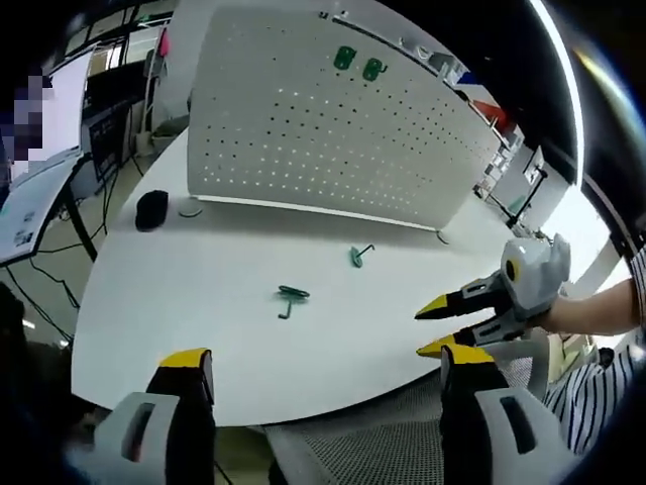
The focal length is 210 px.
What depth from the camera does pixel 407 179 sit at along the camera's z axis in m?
0.45

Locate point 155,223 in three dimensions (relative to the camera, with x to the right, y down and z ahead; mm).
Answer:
(-295, -46, 286)

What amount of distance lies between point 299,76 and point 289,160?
15.5 centimetres

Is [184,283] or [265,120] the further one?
[265,120]

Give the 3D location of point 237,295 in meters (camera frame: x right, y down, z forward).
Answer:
(-0.119, 0.062, 0.271)

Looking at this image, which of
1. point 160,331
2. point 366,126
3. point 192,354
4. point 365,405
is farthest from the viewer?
point 366,126

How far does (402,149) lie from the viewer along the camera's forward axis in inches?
15.19

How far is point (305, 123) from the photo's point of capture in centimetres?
31.3

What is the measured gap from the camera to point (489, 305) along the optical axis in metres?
0.20

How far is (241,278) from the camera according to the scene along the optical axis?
293 millimetres

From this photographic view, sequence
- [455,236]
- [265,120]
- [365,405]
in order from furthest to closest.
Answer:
[455,236] → [265,120] → [365,405]

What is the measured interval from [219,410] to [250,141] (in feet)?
1.27

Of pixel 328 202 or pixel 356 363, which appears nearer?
pixel 356 363

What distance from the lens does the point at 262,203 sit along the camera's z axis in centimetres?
41.7

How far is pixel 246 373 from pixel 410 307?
0.971 feet

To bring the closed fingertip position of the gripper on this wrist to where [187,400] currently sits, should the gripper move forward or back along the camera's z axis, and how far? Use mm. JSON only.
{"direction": "back", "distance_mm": 72}

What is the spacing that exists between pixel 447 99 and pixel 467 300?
0.39 meters

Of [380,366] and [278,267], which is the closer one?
[380,366]

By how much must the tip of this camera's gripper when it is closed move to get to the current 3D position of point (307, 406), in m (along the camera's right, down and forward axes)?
(-0.018, 0.132, 0.076)

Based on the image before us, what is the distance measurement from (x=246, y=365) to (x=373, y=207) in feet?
1.39

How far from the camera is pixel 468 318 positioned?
1.299 feet

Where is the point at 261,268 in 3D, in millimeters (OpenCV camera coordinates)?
(-96, 28, 317)

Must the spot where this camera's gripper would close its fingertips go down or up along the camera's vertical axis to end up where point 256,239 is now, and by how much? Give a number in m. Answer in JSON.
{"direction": "up", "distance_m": 0.068}

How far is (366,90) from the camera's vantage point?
28.2cm

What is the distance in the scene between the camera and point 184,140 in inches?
20.59

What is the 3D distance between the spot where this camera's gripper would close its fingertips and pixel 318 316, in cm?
17.4

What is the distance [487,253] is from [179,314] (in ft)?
3.28
